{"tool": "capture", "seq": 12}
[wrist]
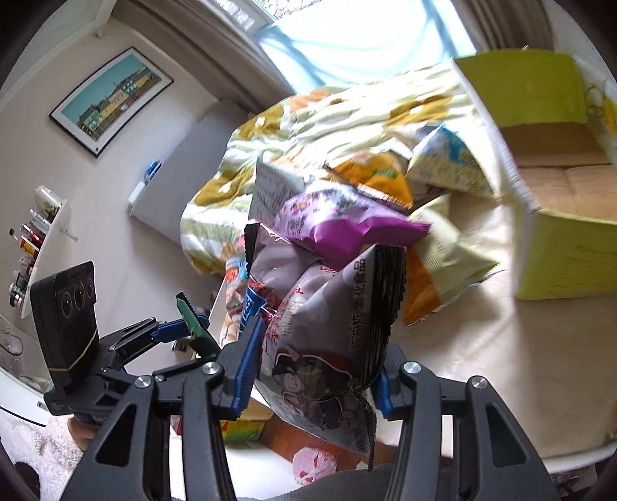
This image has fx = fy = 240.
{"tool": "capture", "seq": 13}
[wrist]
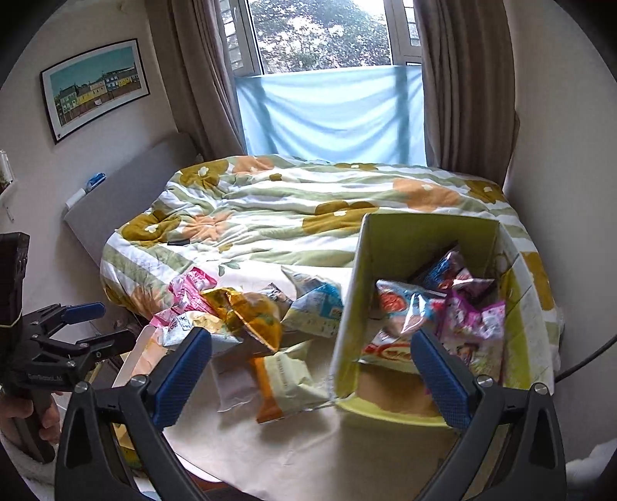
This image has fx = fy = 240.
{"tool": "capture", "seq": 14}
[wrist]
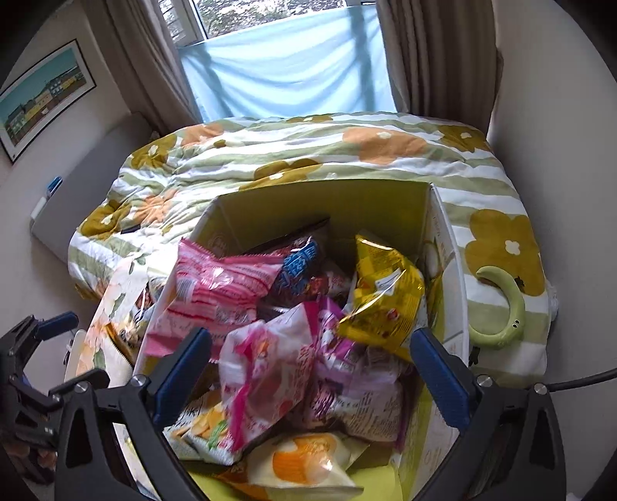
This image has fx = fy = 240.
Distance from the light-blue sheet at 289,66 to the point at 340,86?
~0.320 m
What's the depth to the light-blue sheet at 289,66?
~1.010 m
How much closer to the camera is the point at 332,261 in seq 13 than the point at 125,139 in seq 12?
0.171 m
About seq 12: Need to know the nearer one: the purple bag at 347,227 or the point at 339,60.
The purple bag at 347,227
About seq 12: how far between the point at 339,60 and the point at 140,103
~1.299 m
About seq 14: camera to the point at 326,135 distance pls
~0.846 m
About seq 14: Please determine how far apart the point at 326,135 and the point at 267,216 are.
~0.727 m
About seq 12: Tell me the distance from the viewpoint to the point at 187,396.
~0.063 m
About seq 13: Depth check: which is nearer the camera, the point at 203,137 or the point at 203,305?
The point at 203,305
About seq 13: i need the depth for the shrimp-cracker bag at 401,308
~0.310 m
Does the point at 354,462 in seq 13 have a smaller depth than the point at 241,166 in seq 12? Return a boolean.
True
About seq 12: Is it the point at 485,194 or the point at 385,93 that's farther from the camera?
The point at 385,93
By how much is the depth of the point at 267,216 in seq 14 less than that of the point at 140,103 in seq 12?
0.663 m
